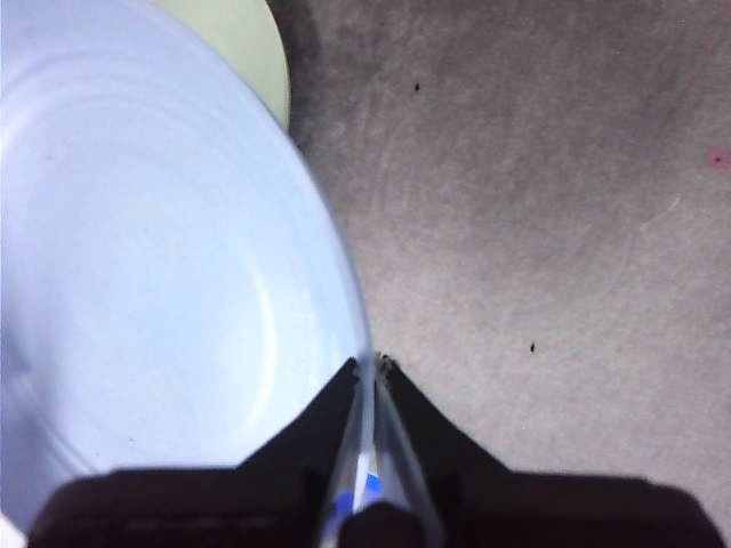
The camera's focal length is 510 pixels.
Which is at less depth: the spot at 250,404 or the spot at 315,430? the spot at 315,430
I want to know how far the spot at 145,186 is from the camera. 169 mm
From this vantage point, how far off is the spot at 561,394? 302 mm
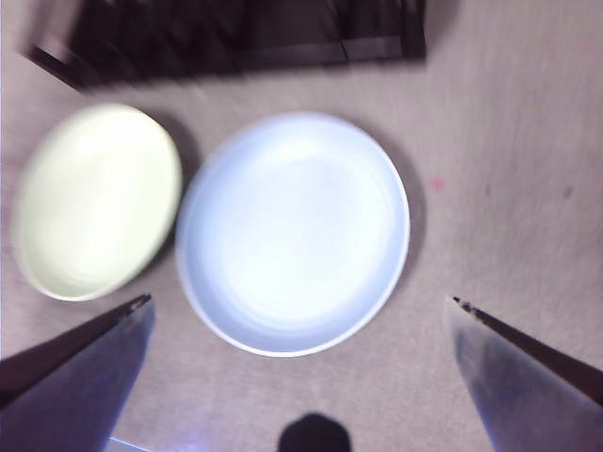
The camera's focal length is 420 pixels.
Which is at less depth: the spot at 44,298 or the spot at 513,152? the spot at 513,152
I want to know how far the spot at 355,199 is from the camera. 355 mm
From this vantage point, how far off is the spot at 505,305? 298 mm
